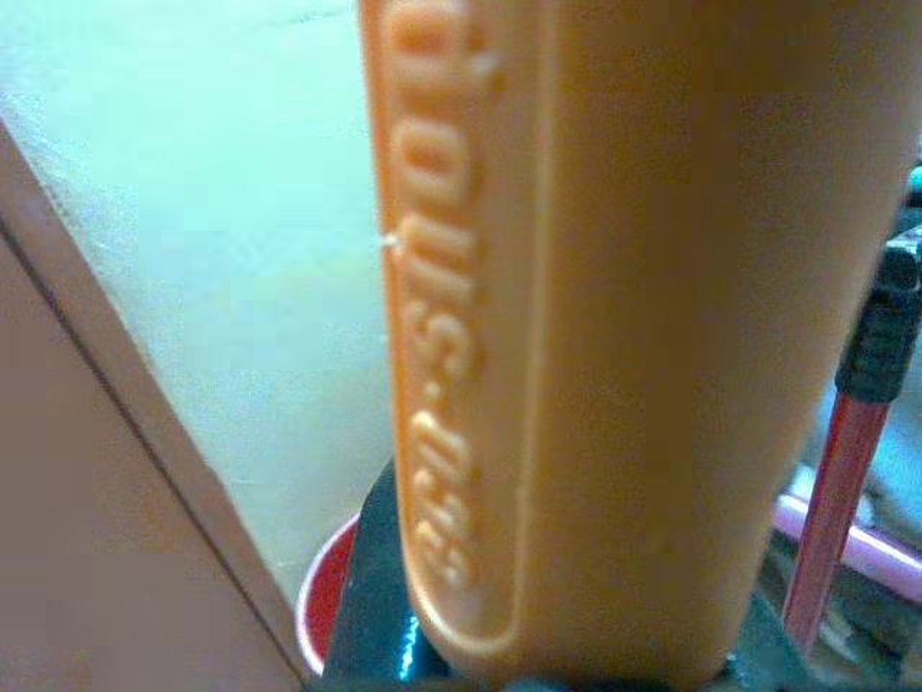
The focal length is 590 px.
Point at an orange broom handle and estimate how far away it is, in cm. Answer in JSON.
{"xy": [575, 332], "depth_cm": 5.4}
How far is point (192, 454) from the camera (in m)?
0.553
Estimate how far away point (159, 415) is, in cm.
52.1
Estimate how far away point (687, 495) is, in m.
0.059
